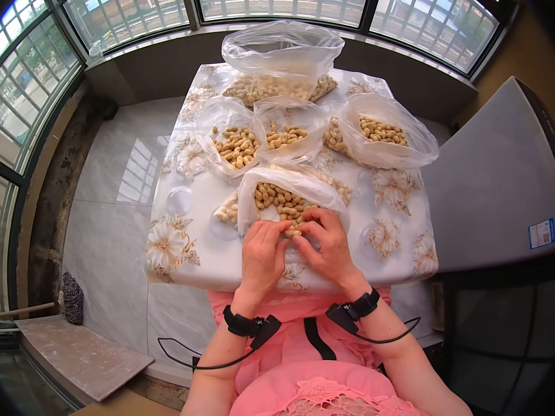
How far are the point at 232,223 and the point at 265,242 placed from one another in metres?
0.095

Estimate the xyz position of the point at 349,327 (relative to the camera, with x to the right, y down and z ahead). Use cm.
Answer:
(13.6, 22.2, 33.3)

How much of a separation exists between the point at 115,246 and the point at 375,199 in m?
1.197

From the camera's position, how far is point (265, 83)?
46.6 cm

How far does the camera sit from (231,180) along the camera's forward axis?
407 mm

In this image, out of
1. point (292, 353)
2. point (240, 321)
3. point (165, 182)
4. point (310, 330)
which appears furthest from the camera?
point (310, 330)

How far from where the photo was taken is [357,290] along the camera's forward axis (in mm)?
328

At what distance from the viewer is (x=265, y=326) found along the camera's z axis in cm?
32.8

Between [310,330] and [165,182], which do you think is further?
[310,330]

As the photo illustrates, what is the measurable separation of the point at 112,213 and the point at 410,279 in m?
1.354

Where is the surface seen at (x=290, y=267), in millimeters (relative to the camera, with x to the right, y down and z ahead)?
(24, 109, 378)

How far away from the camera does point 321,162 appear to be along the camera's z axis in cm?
43.8

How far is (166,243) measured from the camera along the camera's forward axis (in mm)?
383

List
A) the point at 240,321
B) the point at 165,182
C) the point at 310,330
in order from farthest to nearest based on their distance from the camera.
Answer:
1. the point at 310,330
2. the point at 165,182
3. the point at 240,321

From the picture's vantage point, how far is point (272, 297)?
44.8 cm

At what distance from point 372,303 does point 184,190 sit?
1.387 feet

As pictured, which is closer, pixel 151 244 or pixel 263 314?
pixel 151 244

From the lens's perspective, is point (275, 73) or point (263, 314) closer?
point (275, 73)

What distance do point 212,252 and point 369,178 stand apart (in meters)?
0.364

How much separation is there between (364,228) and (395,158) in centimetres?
15.5

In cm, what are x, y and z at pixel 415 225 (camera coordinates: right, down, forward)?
(31.5, 4.0, 41.2)

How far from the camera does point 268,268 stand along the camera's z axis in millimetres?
329

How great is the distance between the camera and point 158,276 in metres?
0.374
